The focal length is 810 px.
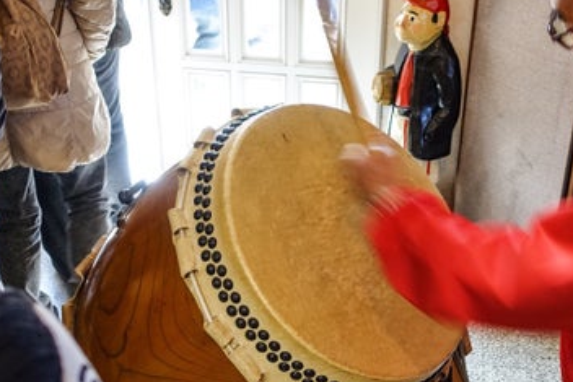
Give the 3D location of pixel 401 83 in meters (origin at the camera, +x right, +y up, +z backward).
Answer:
(0.35, 0.33, -2.50)

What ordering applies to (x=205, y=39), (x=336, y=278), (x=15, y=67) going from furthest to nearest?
(x=205, y=39)
(x=15, y=67)
(x=336, y=278)

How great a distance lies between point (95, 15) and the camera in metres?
1.95

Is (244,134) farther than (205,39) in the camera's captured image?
No

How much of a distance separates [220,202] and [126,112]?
7.39ft

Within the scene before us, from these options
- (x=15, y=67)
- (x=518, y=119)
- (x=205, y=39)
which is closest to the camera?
(x=15, y=67)

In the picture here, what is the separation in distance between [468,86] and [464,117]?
107 mm

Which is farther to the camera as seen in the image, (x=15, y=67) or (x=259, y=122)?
(x=15, y=67)

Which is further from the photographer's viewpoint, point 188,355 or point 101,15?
point 101,15

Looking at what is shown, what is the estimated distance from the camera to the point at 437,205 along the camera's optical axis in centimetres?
96

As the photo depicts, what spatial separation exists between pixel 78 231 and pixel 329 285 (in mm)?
1384

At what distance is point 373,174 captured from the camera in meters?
1.14

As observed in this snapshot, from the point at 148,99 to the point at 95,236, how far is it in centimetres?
98

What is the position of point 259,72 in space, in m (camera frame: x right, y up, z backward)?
(-0.10, 0.43, -3.05)

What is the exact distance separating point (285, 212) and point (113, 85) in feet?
4.54

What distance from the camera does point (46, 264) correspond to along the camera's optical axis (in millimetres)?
2668

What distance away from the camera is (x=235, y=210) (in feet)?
3.87

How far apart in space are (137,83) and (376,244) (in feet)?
8.05

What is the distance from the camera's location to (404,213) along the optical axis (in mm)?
926

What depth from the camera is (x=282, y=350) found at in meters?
1.15

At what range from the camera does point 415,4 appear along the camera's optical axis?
2.38 m

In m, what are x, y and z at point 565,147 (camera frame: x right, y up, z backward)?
(0.78, 0.12, -2.24)

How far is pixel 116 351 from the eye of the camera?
131 cm
